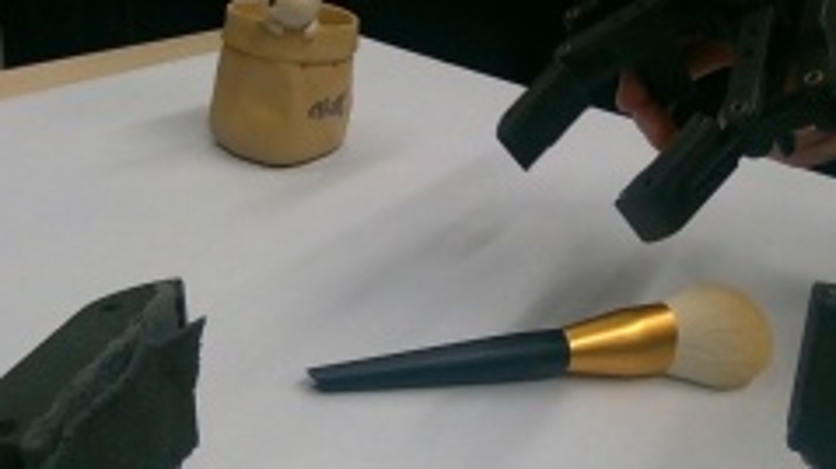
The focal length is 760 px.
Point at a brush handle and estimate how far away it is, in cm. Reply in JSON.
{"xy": [526, 355], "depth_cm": 28.9}
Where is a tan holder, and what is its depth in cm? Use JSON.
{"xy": [285, 71], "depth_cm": 40.2}
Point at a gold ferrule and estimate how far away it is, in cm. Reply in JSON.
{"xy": [624, 341], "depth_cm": 29.8}
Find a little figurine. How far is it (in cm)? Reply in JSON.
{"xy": [288, 1], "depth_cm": 37.9}
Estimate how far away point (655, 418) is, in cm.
29.4
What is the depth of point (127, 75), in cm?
51.1
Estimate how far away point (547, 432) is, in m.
0.276
